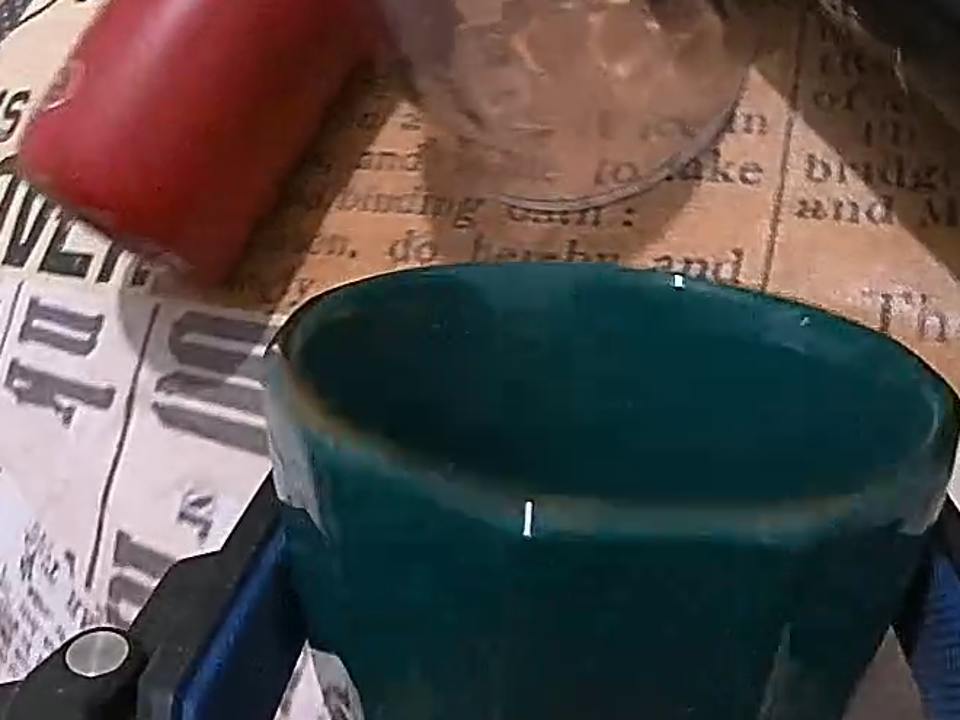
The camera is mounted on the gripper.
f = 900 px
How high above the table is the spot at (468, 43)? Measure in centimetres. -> 5.1cm
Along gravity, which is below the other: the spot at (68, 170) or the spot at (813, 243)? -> The spot at (813, 243)
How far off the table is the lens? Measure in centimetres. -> 16.0cm
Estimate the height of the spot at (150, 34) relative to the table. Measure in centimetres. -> 5.8cm
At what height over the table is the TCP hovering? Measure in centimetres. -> 3.4cm
